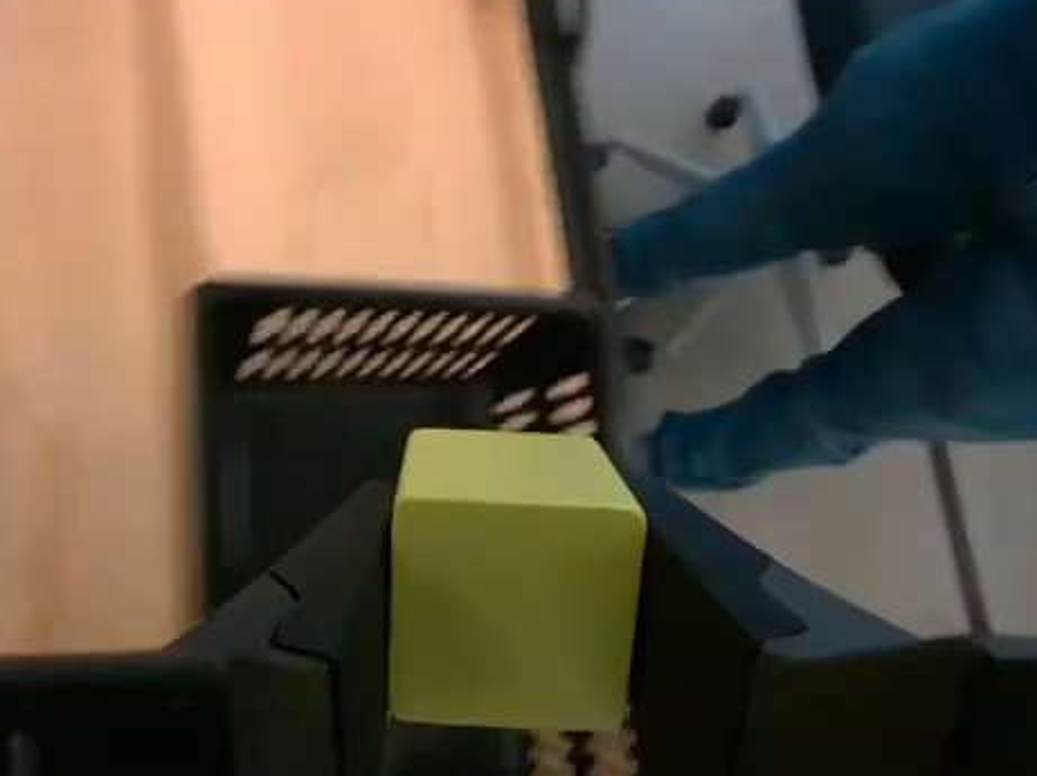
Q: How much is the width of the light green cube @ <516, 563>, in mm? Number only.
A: 28
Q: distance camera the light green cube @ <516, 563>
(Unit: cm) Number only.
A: 8.6
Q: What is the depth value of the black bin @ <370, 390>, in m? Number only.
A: 0.227
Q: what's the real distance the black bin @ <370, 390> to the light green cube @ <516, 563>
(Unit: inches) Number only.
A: 5.7
